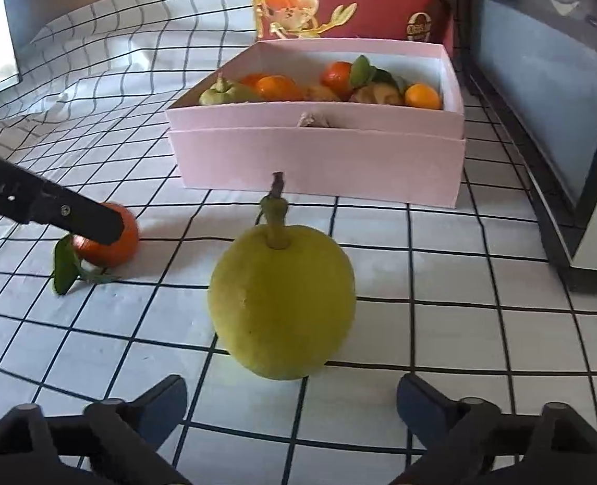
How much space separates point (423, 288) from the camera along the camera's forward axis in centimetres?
19.6

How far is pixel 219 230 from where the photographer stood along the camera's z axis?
0.246 meters

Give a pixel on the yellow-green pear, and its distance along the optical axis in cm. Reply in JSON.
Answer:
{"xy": [281, 302], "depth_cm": 13.1}

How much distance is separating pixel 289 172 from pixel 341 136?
0.046 m

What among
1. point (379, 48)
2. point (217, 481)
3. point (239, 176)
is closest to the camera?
point (217, 481)

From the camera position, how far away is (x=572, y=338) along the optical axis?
0.525 ft

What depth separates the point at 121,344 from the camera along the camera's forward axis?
0.186 m

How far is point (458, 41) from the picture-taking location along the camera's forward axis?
0.387 m

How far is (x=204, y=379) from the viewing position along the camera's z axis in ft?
0.549

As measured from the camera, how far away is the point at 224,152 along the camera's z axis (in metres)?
0.260

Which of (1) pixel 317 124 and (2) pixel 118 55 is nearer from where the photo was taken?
(1) pixel 317 124

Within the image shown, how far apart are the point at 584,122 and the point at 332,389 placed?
0.621 ft

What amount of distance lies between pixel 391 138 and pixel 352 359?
13.1cm

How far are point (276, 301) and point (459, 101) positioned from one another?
0.181 metres

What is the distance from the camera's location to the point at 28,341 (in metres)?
0.191

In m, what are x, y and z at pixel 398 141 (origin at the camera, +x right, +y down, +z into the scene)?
(0.060, -0.062, 0.223)

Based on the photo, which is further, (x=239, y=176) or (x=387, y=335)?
(x=239, y=176)

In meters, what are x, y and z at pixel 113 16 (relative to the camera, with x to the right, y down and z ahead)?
(-0.302, -0.389, 0.514)
